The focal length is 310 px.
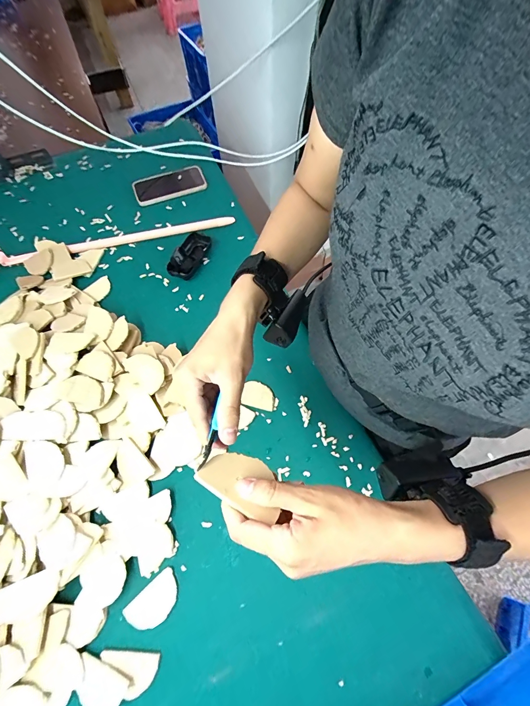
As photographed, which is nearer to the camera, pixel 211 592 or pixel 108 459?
pixel 211 592

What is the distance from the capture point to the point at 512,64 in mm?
131

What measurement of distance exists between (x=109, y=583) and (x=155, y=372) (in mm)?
283

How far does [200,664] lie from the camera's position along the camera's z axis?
379mm

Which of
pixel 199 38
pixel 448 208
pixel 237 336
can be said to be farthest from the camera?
pixel 199 38

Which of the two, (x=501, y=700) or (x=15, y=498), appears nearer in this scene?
(x=501, y=700)

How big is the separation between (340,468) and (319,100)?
44.0 centimetres

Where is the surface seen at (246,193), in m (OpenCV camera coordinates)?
(-0.059, -0.497, 0.959)

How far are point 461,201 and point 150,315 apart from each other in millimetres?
518

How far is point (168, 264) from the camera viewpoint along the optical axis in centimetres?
59.4

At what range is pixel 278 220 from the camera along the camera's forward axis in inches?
13.16

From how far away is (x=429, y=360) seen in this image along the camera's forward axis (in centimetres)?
20.7

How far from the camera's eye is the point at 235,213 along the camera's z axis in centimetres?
66.7

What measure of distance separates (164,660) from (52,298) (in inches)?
22.68

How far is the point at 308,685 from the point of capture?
367 mm

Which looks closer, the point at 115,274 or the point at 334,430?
the point at 334,430

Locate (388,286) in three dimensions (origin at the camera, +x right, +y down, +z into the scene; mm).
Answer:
(86, -47, 215)

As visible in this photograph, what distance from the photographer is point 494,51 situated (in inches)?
5.28

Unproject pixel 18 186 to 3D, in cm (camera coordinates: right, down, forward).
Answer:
(-58.7, -39.7, 73.0)

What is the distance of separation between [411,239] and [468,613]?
49.3 cm

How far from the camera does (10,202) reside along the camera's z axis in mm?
708

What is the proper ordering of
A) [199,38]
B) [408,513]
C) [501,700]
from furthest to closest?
[199,38]
[501,700]
[408,513]

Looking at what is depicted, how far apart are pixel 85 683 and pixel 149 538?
159 mm
